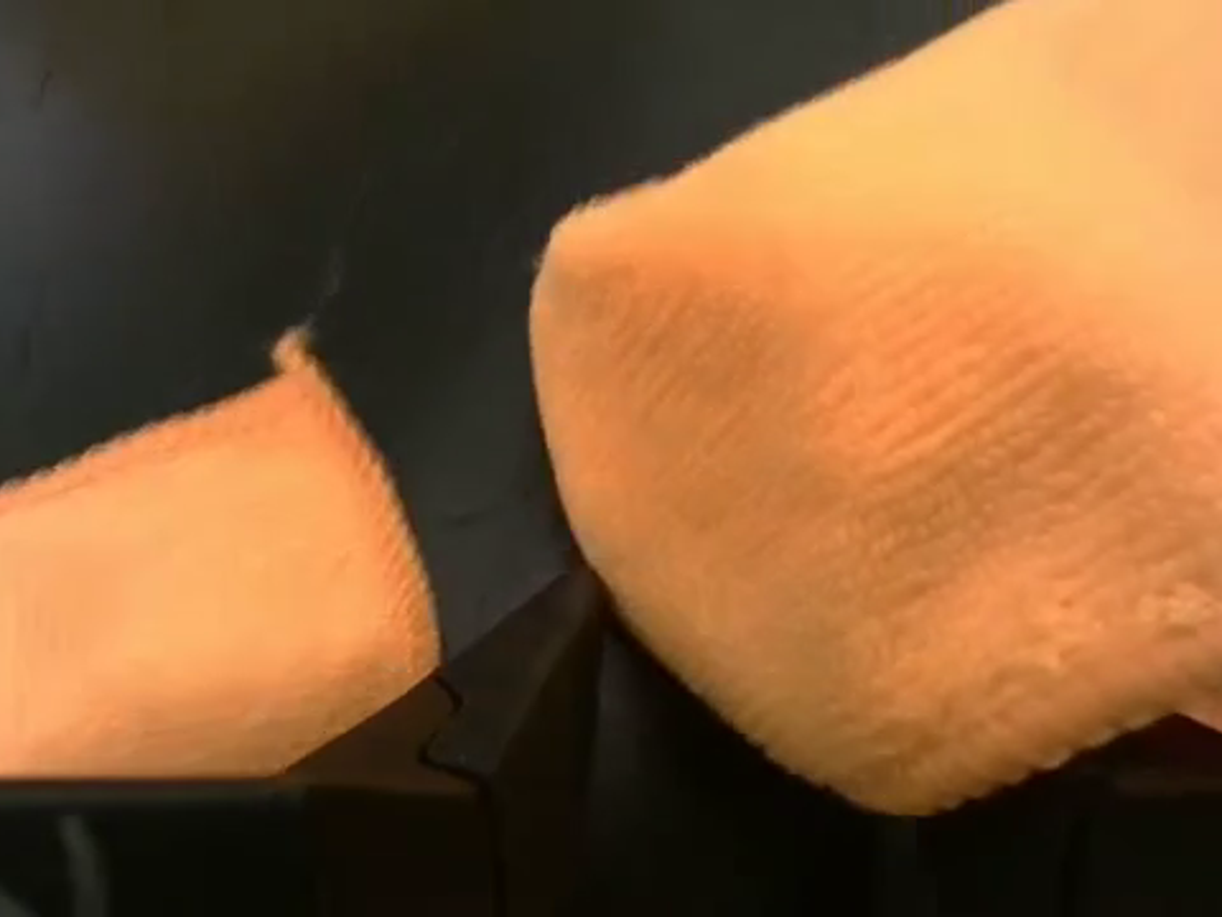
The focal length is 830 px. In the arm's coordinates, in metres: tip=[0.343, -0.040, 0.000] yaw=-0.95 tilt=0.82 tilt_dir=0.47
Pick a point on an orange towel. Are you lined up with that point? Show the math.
Orange towel: at (1073, 393)
Going straight down, the gripper lands at: (734, 610)
Error right in the image ≈ 0.017 m
Error up in the image ≈ 0.004 m
Image right, in the arm's axes = (cos(yaw), sin(yaw)) = (cos(-0.95), sin(-0.95)) = (0.582, -0.813)
Image up, in the arm's axes = (-sin(yaw), cos(yaw)) = (0.813, 0.582)
Move = error right · image right + error up · image up = 0.017 · (0.582, -0.813) + 0.004 · (0.813, 0.582) = (0.013, -0.011) m
New position = tip + move = (0.343, -0.040) + (0.013, -0.011) = (0.356, -0.051) m
Length of the move = √(0.013² + (-0.011)²) = 0.017 m
Lined up (within 0.02 m)? 0.017 < 0.02, so yes
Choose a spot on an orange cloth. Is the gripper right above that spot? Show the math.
Orange cloth: at (146, 620)
Going straight down, the gripper lands at: (734, 610)
Error right in the image ≈ -0.075 m
Error up in the image ≈ -0.003 m
Image right, in the arm's axes = (cos(yaw), sin(yaw)) = (cos(-0.95), sin(-0.95)) = (0.582, -0.813)
Image up, in the arm's axes = (-sin(yaw), cos(yaw)) = (0.813, 0.582)
Move = error right · image right + error up · image up = -0.075 · (0.582, -0.813) + (-0.003) · (0.813, 0.582) = (-0.046, 0.059) m
New position = tip + move = (0.343, -0.040) + (-0.046, 0.059) = (0.297, 0.019) m
Length of the move = √((-0.046)² + 0.059²) = 0.075 m
Lined up (within 0.02 m)? 0.075 ≥ 0.02, so no
